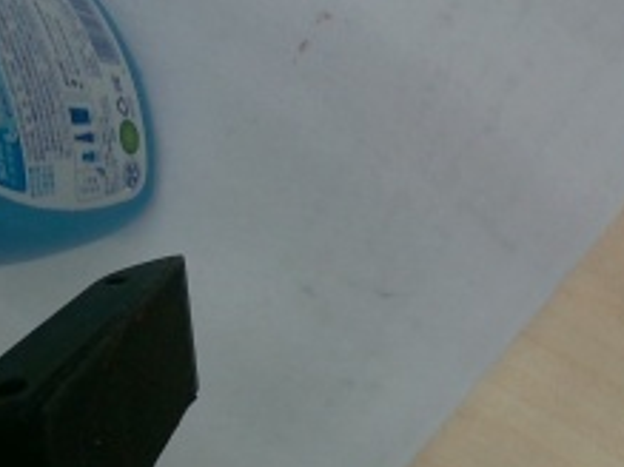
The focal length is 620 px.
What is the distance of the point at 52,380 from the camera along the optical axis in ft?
0.22

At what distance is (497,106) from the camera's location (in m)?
0.20

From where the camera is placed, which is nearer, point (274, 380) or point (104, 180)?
point (104, 180)

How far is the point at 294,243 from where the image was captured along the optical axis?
8.59 inches

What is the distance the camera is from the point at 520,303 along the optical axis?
0.20 meters

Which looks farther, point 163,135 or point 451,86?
point 163,135

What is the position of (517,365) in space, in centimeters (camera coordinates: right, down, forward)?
(7.9, 5.1, 22.7)

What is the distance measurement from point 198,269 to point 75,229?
0.178 ft

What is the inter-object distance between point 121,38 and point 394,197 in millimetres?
105

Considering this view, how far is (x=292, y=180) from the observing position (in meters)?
0.21

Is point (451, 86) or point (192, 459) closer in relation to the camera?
point (451, 86)

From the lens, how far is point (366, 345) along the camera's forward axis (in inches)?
8.60

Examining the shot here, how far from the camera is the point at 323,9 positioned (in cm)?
20.4

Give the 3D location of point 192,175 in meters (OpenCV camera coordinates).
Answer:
(-0.040, -0.020, 0.222)

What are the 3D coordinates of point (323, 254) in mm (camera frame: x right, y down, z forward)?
(5, 8, 217)

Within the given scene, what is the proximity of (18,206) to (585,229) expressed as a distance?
0.537 ft

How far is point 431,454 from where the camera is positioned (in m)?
0.24

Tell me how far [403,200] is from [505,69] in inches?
2.13

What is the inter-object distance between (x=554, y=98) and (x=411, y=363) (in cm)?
10.2

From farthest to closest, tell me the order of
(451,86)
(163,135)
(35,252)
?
1. (163,135)
2. (451,86)
3. (35,252)

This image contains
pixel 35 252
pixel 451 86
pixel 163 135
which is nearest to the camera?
pixel 35 252

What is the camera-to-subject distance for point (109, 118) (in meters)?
0.19

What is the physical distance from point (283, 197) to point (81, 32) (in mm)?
77
